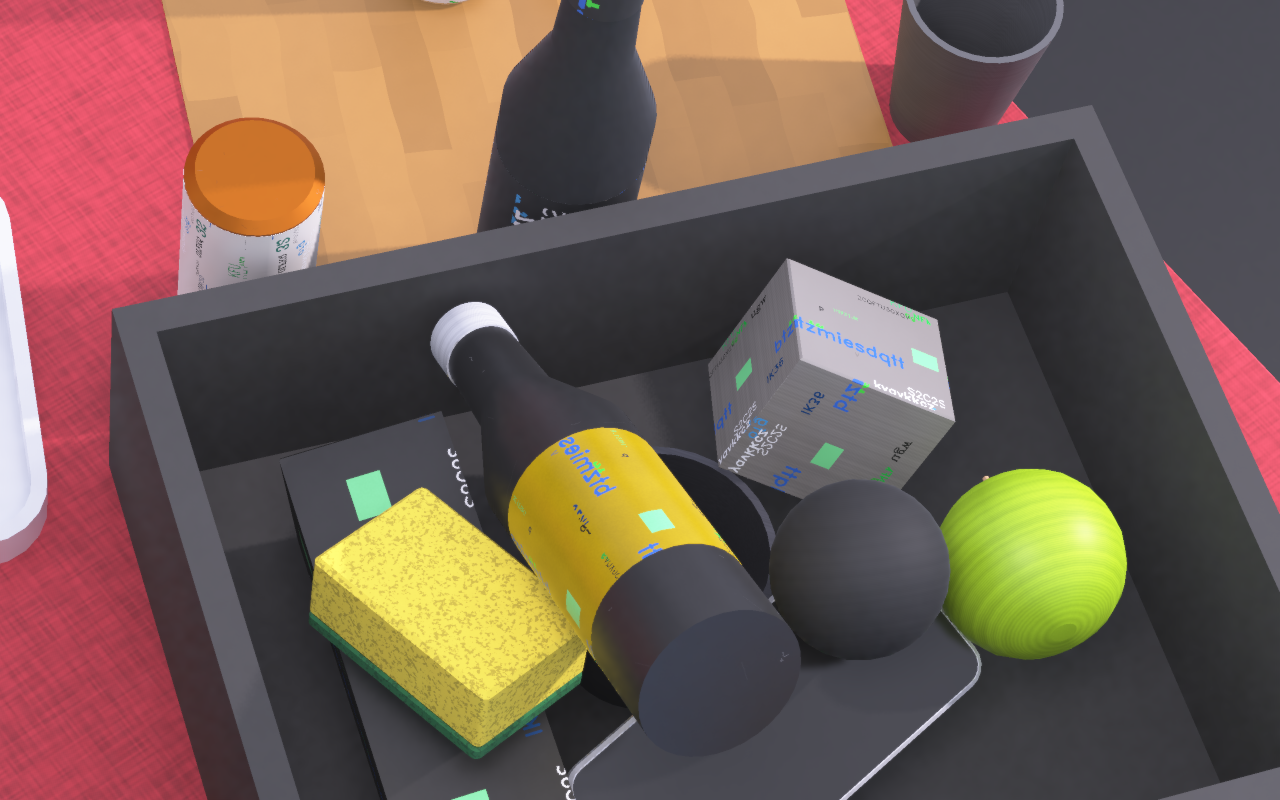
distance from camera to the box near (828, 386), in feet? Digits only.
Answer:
4.4
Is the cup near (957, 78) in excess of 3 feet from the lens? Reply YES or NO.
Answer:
YES
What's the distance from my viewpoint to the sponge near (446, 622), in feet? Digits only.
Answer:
4.1
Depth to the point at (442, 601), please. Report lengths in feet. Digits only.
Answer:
4.1
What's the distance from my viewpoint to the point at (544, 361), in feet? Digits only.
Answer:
4.7
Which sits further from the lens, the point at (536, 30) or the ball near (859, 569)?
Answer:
point at (536, 30)
